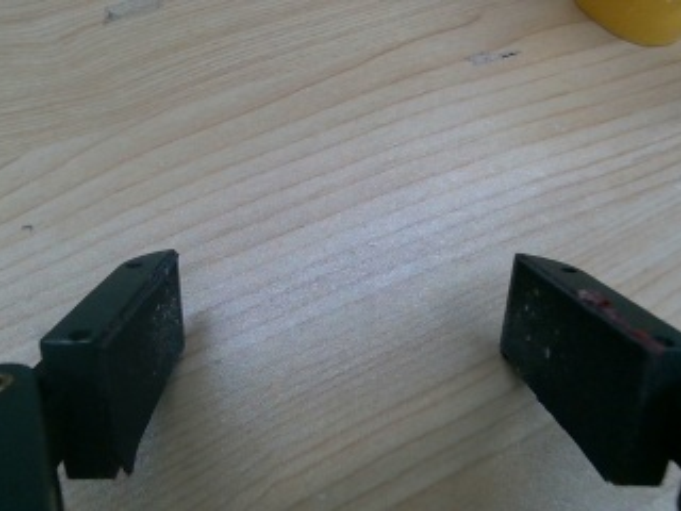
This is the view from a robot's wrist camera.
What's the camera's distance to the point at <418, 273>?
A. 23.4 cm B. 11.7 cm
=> B
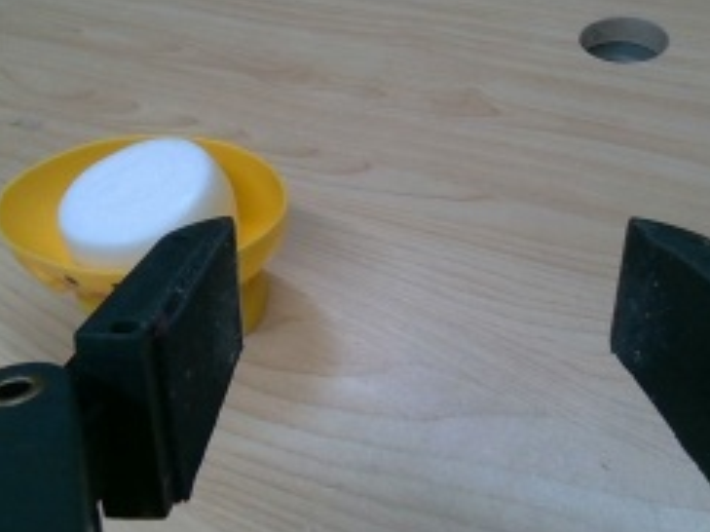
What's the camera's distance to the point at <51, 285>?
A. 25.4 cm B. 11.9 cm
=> A
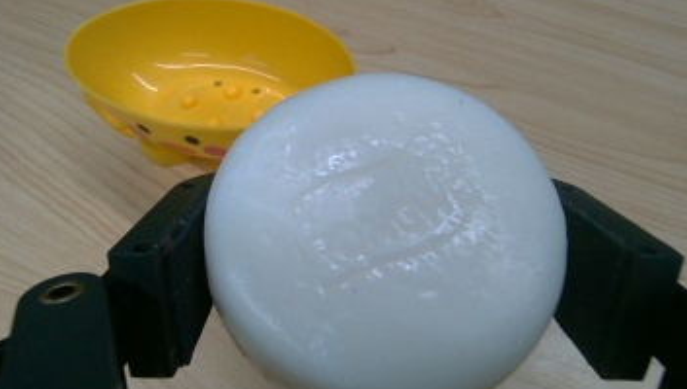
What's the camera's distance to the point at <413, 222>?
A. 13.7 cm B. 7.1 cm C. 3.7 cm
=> B
